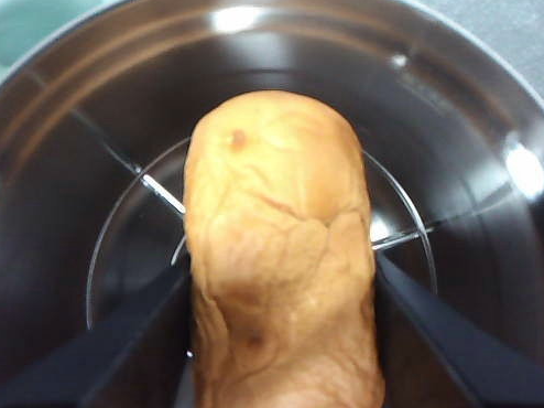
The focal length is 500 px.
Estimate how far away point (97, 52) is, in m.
0.114
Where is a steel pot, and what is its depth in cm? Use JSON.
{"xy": [492, 219], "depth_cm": 13.0}
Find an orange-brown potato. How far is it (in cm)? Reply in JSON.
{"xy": [282, 243], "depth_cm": 11.0}
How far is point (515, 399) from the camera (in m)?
0.067
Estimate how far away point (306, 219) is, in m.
0.112
